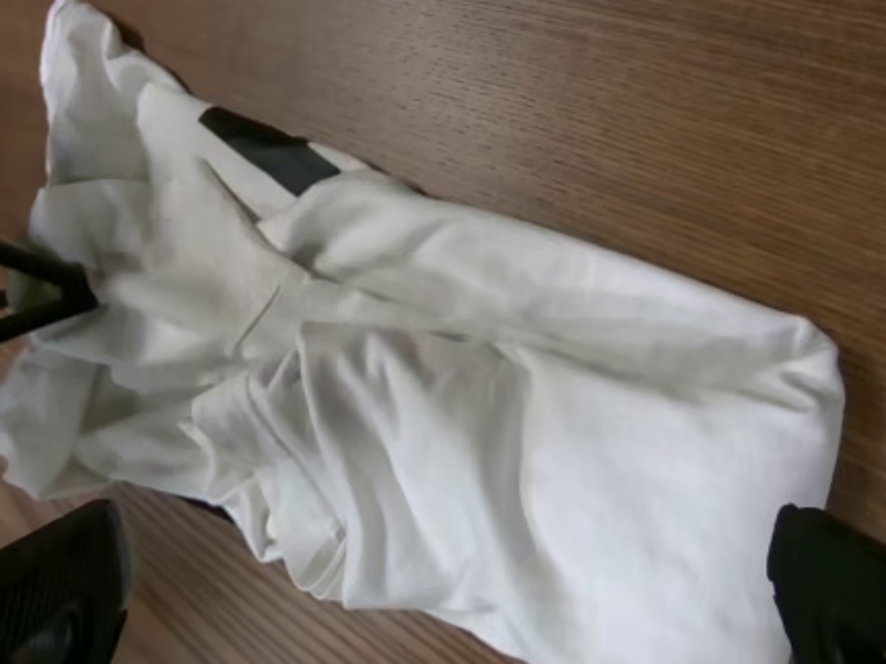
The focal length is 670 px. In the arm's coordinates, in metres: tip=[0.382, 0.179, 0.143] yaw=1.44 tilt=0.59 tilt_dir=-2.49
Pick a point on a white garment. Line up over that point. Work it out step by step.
White garment: pixel (495, 423)
Spot straight below the gripper: (643, 389)
Offset right in the image ~ -0.048 m
Offset up in the image ~ -0.013 m
Image right, in the arm's axes = (cos(yaw), sin(yaw)) = (cos(1.44), sin(1.44)) = (0.130, 0.991)
Image up, in the arm's axes = (-sin(yaw), cos(yaw)) = (-0.991, 0.130)
Move = offset right * image right + offset up * image up = -0.048 * (0.130, 0.991) + (-0.013) * (-0.991, 0.130) = (0.007, -0.049) m
Target = tip + move = (0.382, 0.179) + (0.007, -0.049) = (0.389, 0.130) m
Length of the move = sqrt(0.007**2 + (-0.049)**2) = 0.049 m
Lined up already (within 0.02 m)? 0.049 >= 0.02, so no
